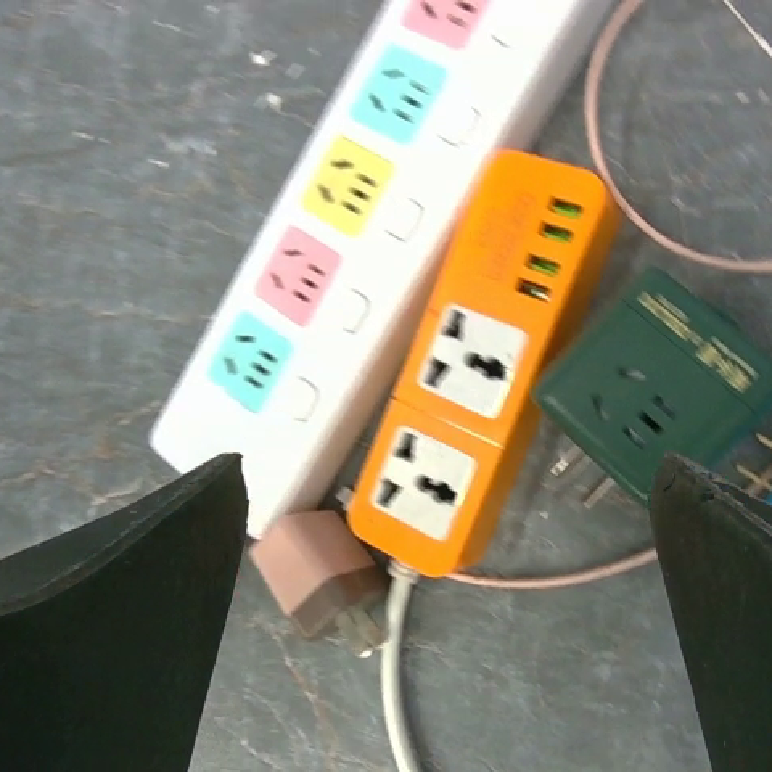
Pretend the robot grabs the green adapter and brings it to the small brown plug. Does the gripper carry it left or right in the frame?
left
To end up at the orange socket block near (483, 362), should the green adapter be nudged left or right?
left
Direction in the image for moving the small brown plug to the orange socket block near (483, 362)? Answer up or down.
up
Is the 9cm finger gap wide enough to fit the green adapter? Reply YES or NO.
YES
quick one: in the image, would the small brown plug go down or up to get to the green adapter?
up
